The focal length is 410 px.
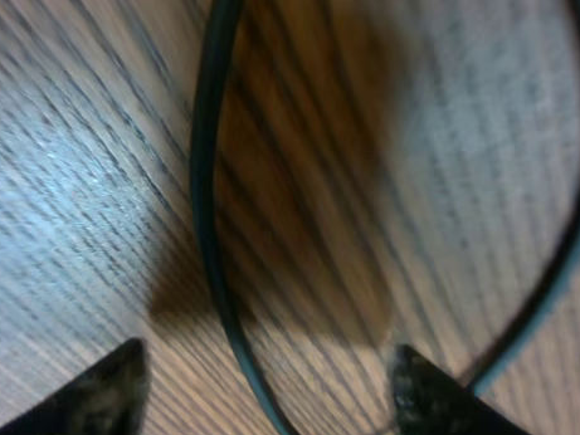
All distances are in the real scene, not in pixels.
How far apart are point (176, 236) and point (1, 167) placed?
34 millimetres

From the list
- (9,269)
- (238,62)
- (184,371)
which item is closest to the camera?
(238,62)

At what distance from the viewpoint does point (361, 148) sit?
7.4 cm

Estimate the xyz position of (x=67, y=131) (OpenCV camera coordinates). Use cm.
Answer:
(-3.9, -1.5, 6.9)

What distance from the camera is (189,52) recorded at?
2.50 inches

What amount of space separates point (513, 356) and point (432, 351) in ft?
0.074

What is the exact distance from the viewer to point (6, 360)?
0.334ft

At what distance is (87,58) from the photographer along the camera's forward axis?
0.064 metres

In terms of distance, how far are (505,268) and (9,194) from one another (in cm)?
10.4

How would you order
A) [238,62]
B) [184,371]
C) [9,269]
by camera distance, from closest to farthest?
[238,62], [9,269], [184,371]

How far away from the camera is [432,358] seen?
10.8 cm

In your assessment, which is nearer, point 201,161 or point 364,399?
point 201,161

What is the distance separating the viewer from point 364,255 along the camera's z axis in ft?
0.288

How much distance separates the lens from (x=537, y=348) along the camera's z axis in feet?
0.353

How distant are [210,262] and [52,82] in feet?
0.144

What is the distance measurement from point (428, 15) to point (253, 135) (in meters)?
0.033

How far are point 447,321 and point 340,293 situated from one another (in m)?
0.029

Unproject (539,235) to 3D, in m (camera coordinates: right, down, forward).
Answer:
(0.052, 0.004, 0.087)

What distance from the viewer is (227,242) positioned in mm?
84

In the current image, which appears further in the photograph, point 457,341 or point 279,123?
point 457,341

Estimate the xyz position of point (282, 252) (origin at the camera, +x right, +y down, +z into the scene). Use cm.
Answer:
(-0.2, 0.7, 8.6)

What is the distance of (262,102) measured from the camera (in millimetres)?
69
